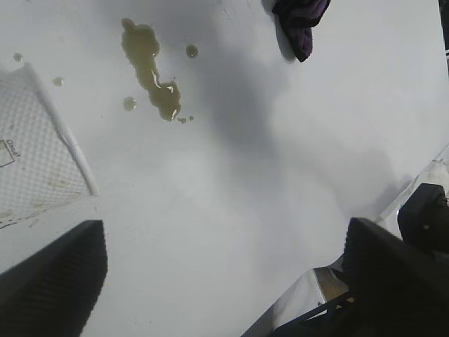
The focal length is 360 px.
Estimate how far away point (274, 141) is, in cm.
37.8
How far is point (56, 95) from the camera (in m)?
0.252
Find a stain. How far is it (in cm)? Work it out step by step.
Pixel: (141, 45)
Edges: (129, 19), (172, 119)
Span in the image = sqrt((172 - 129)^2 + (119 - 19)^2) = 109 px
Actual span ≈ 8.3 cm
Depth = focal length * actual span / span in the image = 360 * 8.3 / 109 = 27.4 cm
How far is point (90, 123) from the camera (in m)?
0.266
